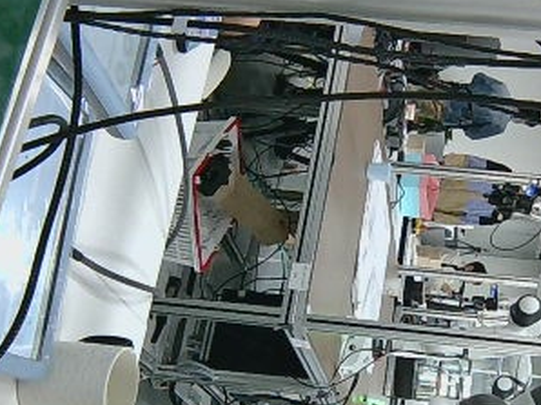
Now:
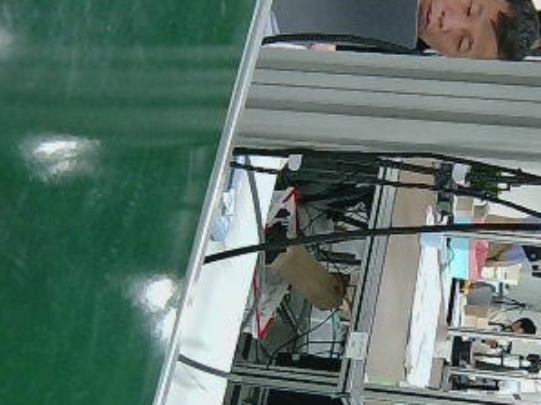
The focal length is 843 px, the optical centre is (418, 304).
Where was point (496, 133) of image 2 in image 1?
out of view
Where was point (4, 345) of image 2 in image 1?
out of view
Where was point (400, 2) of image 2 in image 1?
out of view
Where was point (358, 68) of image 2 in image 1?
out of view
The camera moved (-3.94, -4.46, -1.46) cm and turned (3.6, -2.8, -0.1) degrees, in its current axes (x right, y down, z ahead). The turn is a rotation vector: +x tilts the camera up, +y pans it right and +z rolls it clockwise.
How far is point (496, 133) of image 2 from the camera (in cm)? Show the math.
Match in image 1: out of view, so can't triangulate
Depth by eye: about 49.2 cm
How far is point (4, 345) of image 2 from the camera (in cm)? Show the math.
Match in image 1: out of view, so can't triangulate
Depth by eye: about 20.2 cm
